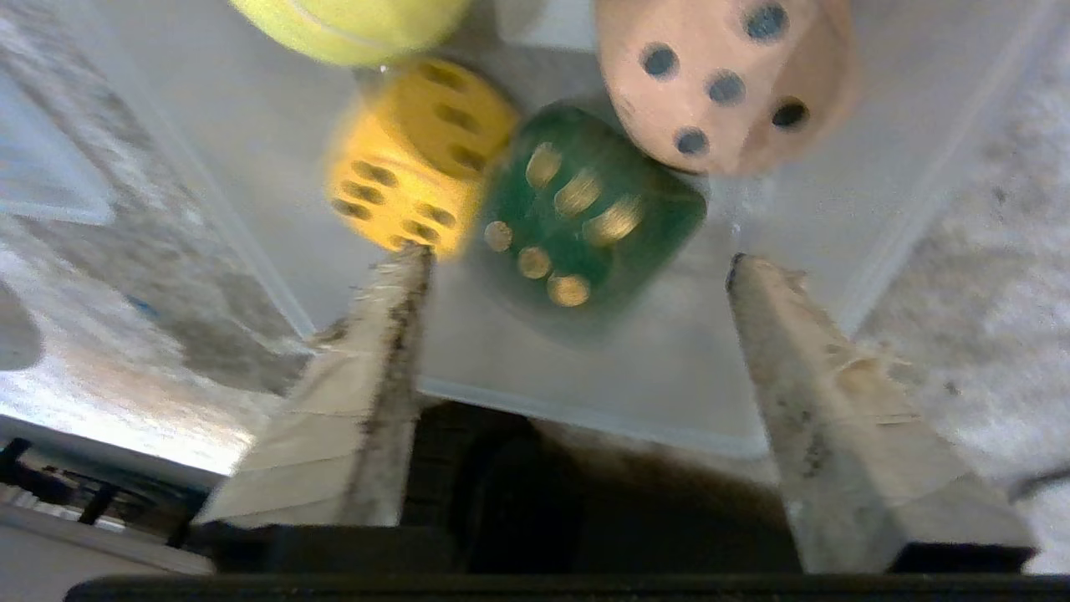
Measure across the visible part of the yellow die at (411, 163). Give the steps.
True size ~ 6.4 cm
Edges: (375, 243), (458, 64)
Size in pixels = sqrt((458 - 375)**2 + (243 - 64)**2) = 197 px
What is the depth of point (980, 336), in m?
0.222
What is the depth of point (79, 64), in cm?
23.8
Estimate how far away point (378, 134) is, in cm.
15.0
